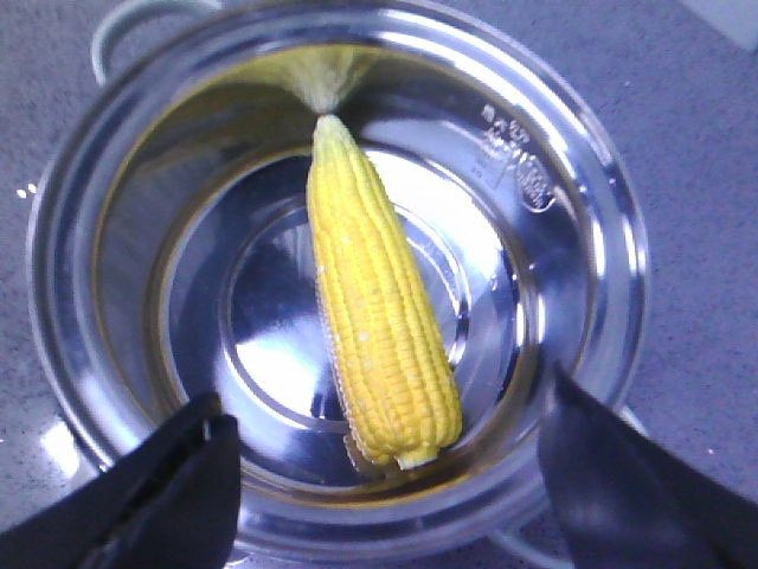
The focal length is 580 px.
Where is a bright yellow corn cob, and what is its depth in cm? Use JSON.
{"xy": [398, 391], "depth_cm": 24.8}
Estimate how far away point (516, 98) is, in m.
0.268
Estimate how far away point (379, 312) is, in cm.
26.2
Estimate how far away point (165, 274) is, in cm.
28.9
